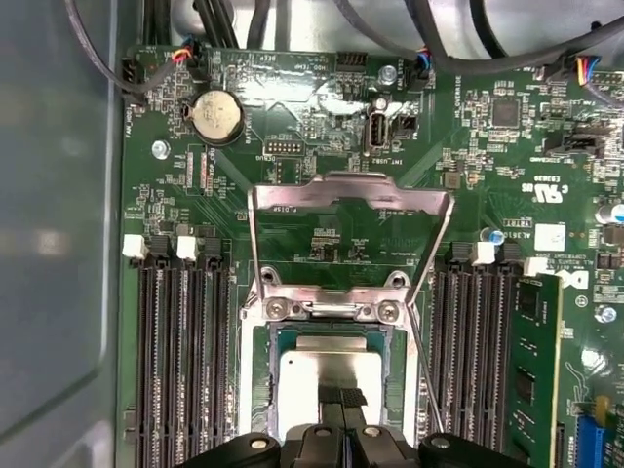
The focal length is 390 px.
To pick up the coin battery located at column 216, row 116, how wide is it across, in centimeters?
About 2.2 centimeters.
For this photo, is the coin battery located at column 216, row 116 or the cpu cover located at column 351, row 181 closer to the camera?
Looks like the cpu cover.
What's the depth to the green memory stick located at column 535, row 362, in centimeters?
Its depth is about 14.5 centimeters.
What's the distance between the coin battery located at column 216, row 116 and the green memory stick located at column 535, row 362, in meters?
Close to 0.157 meters.
